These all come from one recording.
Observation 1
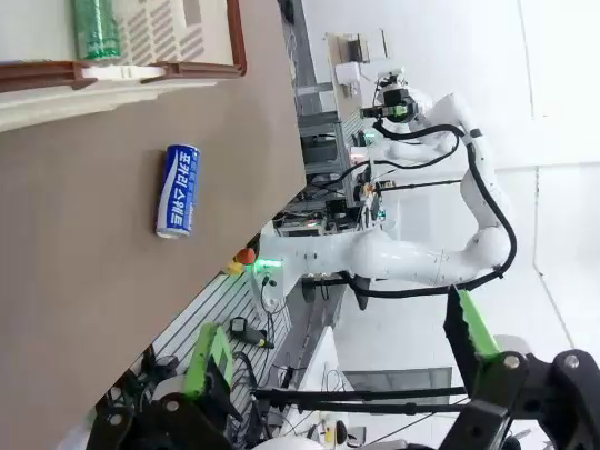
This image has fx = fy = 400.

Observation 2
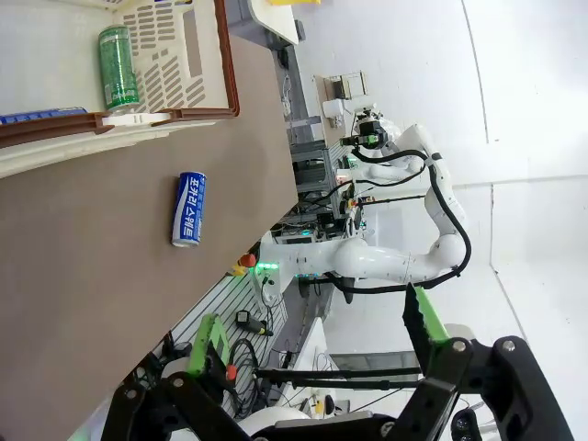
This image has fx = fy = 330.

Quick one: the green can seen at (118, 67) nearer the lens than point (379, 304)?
Yes.
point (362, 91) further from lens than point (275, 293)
Yes.
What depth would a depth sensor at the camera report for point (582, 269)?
About 10.8 ft.
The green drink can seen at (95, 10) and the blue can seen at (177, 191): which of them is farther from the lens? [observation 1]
The blue can.
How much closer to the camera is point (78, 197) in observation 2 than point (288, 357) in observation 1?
9.9 ft.
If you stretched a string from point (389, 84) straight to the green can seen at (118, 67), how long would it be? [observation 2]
About 13.6 ft.
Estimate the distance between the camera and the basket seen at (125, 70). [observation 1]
About 0.8 ft.
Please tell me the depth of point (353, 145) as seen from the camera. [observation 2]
About 3.6 ft.
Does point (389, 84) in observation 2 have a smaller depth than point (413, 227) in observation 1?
No.
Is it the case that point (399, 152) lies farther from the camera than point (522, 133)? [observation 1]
No.
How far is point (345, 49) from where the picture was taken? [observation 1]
About 9.0 ft.
